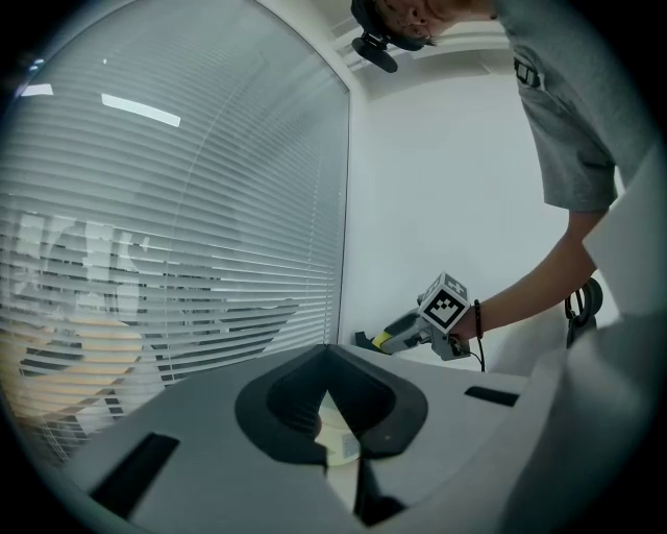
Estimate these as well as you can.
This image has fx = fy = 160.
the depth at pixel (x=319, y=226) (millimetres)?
It's about 563 mm away.
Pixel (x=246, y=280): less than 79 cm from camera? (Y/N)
Y.
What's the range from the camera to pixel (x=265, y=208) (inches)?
I'd say 15.1 in.
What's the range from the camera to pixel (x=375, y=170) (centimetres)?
Close to 69.8 cm.
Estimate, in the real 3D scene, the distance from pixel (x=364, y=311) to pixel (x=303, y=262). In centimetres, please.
Approximately 36.3 cm.
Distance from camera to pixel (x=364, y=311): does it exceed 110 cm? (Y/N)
N.
